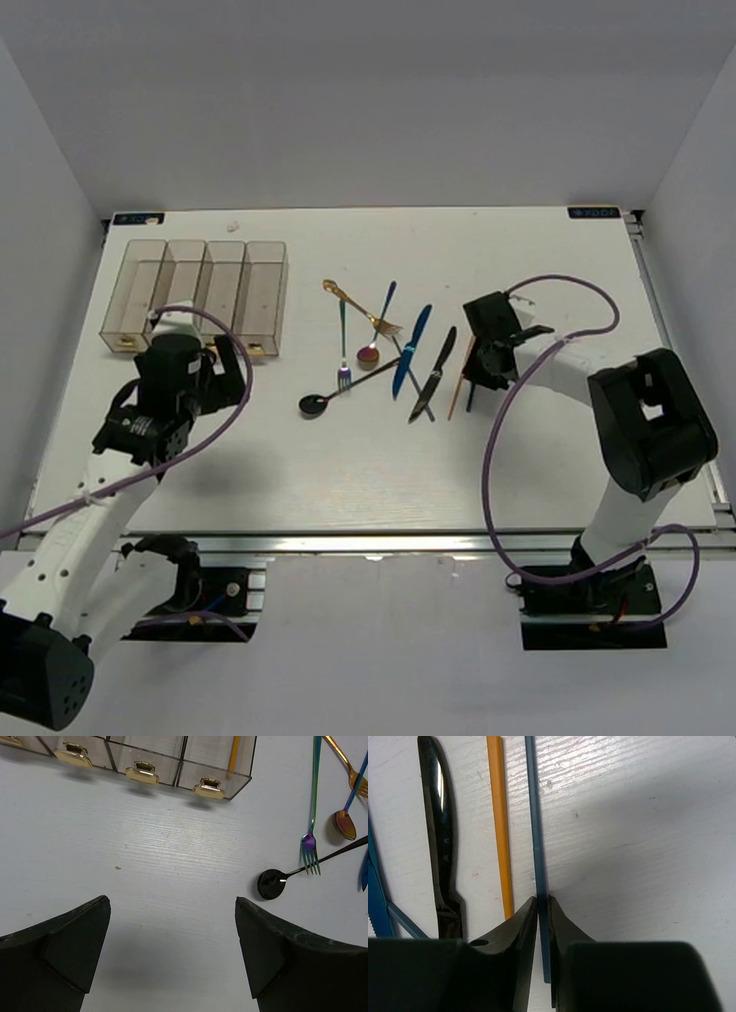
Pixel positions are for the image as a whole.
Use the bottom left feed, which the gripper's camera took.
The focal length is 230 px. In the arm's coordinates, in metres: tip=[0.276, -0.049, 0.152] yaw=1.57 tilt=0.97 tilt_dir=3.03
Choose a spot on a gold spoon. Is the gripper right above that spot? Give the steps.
Gold spoon: pixel (345, 825)
Where the gripper would land: (159, 897)
Gap right in the image ≈ 0.258 m
Gap up in the image ≈ 0.101 m
Image right, in the arm's axes = (cos(yaw), sin(yaw)) = (cos(1.57), sin(1.57)) = (0.001, 1.000)
Image up, in the arm's axes = (-sin(yaw), cos(yaw)) = (-1.000, 0.001)
Move = gap right × image right + gap up × image up = 0.258 × (0.001, 1.000) + 0.101 × (-1.000, 0.001) = (-0.101, 0.258) m
New position = tip + move = (0.276, -0.049) + (-0.101, 0.258) = (0.175, 0.209) m
Distance to move = √((-0.101)² + 0.258²) = 0.277 m
Lined up (within 0.02 m)? 0.277 ≥ 0.02, so no
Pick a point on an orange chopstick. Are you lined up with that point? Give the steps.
Orange chopstick: pixel (234, 752)
Where the gripper would land: (159, 897)
Gap right in the image ≈ 0.100 m
Gap up in the image ≈ 0.198 m
Image right, in the arm's axes = (cos(yaw), sin(yaw)) = (cos(1.57), sin(1.57)) = (0.001, 1.000)
Image up, in the arm's axes = (-sin(yaw), cos(yaw)) = (-1.000, 0.001)
Move = gap right × image right + gap up × image up = 0.100 × (0.001, 1.000) + 0.198 × (-1.000, 0.001) = (-0.198, 0.100) m
New position = tip + move = (0.276, -0.049) + (-0.198, 0.100) = (0.078, 0.051) m
Distance to move = √((-0.198)² + 0.100²) = 0.222 m
Lined up (within 0.02 m)? 0.222 ≥ 0.02, so no
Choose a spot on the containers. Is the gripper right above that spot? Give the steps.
Containers: pixel (154, 759)
Where the gripper would land: (159, 897)
Gap right in the image ≈ -0.010 m
Gap up in the image ≈ 0.149 m
Image right, in the arm's axes = (cos(yaw), sin(yaw)) = (cos(1.57), sin(1.57)) = (0.001, 1.000)
Image up, in the arm's axes = (-sin(yaw), cos(yaw)) = (-1.000, 0.001)
Move = gap right × image right + gap up × image up = -0.010 × (0.001, 1.000) + 0.149 × (-1.000, 0.001) = (-0.149, -0.010) m
New position = tip + move = (0.276, -0.049) + (-0.149, -0.010) = (0.127, -0.059) m
Distance to move = √((-0.149)² + (-0.010)²) = 0.149 m
Lined up (within 0.02 m)? 0.149 ≥ 0.02, so no
